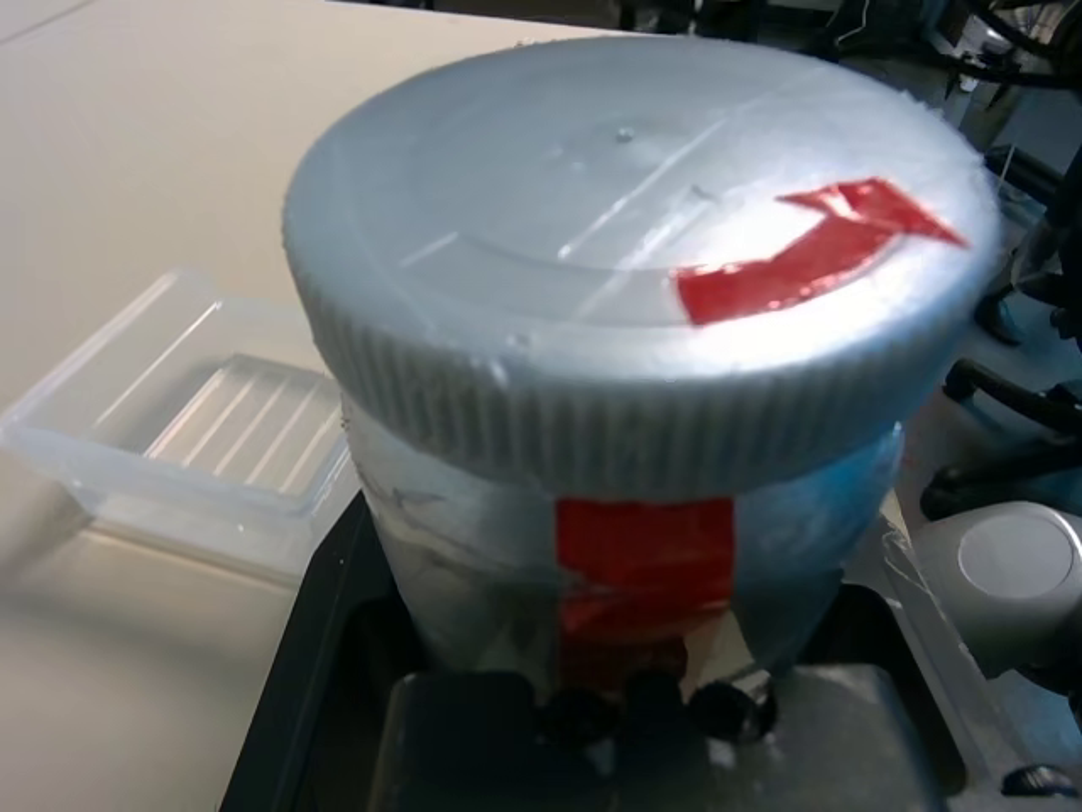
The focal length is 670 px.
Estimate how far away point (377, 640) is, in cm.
8.1
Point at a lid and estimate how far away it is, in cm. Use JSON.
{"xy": [626, 235], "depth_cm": 5.7}
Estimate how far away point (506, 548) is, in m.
0.062
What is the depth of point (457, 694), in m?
0.063
